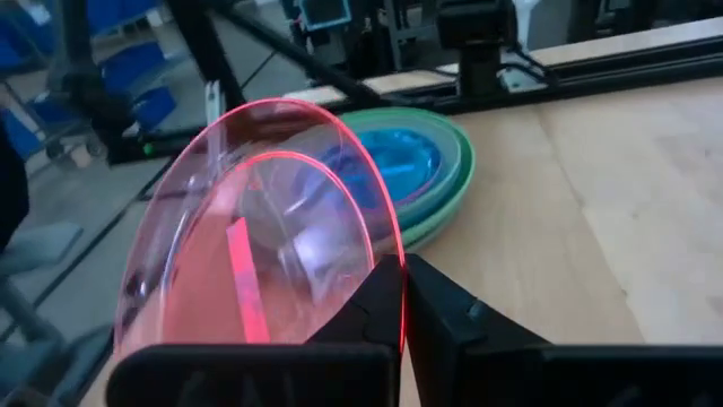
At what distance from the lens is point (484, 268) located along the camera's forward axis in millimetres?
305

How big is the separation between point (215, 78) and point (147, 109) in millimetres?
3156

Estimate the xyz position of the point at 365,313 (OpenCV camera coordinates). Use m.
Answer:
(0.001, 0.020, 0.069)

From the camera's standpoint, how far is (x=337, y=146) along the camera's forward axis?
0.141m

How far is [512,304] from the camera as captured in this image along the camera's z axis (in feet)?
0.898

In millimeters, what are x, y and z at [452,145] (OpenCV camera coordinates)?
(90, -62, 366)

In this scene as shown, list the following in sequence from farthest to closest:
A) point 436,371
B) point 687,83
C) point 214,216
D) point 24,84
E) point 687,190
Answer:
point 24,84
point 687,83
point 687,190
point 214,216
point 436,371

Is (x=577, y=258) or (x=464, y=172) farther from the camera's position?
(x=464, y=172)

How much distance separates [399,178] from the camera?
37.3cm

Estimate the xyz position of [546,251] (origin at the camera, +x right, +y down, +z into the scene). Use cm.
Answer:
(15.3, 3.7, 30.3)

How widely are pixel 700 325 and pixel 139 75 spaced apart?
4202mm

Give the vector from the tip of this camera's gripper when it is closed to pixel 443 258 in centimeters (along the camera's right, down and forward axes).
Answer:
(6.1, 2.6, 21.4)

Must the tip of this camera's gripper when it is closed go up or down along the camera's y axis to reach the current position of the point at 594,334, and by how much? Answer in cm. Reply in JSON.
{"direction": "down", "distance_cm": 6.6}

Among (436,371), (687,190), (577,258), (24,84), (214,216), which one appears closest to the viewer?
(436,371)

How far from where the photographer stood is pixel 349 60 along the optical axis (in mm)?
2648

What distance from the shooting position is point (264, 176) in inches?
6.00

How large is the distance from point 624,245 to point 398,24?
2.891 metres

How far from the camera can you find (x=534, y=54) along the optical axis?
0.583 m

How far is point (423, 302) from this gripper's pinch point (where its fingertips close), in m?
0.031

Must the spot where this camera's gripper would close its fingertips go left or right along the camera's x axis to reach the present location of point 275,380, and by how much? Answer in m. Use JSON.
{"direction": "left", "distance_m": 0.019}

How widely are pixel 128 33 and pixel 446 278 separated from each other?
4.604 m

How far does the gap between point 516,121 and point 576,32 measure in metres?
2.489

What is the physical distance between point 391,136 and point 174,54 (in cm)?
432.1

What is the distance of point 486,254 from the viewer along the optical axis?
1.032ft

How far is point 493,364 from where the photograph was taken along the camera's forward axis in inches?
1.88

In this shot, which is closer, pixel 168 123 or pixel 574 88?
pixel 574 88
